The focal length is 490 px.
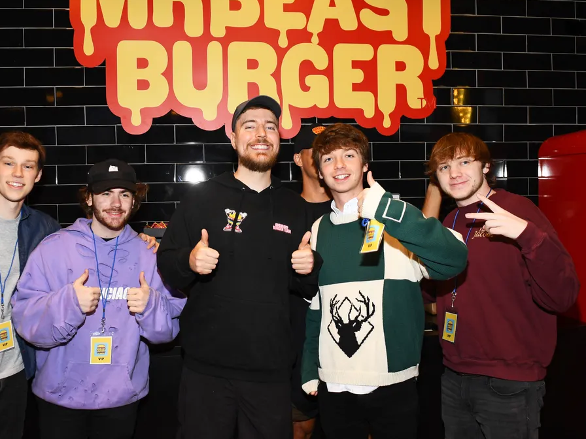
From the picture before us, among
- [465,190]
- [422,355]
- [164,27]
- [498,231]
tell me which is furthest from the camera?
[164,27]

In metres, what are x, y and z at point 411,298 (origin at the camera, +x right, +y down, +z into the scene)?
(0.44, 0.30, 1.86)

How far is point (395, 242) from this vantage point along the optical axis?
190 cm

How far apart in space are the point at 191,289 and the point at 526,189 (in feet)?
8.14

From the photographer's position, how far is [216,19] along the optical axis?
2951 millimetres

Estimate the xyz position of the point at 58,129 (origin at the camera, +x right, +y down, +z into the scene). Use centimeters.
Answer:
(-144, -55, 289)

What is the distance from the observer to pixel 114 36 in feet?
9.39

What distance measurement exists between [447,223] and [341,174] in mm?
606

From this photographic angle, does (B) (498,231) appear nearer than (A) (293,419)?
Yes

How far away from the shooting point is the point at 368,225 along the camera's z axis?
1.58 m

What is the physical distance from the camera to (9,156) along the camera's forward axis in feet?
6.43

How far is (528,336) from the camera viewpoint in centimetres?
193

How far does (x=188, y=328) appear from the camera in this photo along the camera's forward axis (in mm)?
1858

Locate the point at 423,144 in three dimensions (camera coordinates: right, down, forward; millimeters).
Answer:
(843, -491, 3241)

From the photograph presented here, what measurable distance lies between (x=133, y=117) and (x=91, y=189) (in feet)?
3.58

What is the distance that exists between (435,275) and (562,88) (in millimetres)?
2368

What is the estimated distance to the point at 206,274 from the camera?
1725 millimetres

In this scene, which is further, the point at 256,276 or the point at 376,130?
the point at 376,130

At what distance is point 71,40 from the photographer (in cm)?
287

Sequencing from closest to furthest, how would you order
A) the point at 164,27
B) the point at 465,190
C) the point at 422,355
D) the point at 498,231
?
1. the point at 498,231
2. the point at 465,190
3. the point at 422,355
4. the point at 164,27

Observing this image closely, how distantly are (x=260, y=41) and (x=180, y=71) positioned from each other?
1.74 feet

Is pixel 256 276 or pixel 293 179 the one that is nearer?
pixel 256 276

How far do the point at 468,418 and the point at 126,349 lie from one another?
1.37 m
